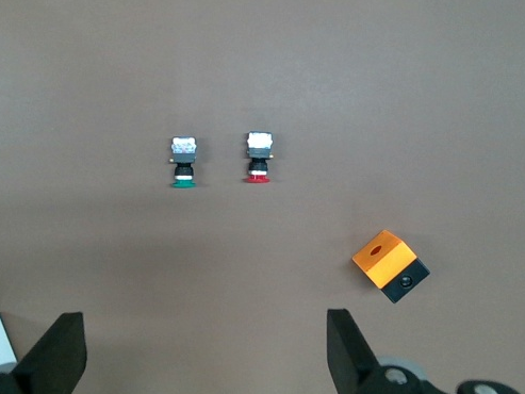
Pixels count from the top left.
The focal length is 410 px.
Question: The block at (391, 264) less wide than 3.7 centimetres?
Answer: no

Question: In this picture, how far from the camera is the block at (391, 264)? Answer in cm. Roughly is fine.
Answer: 59

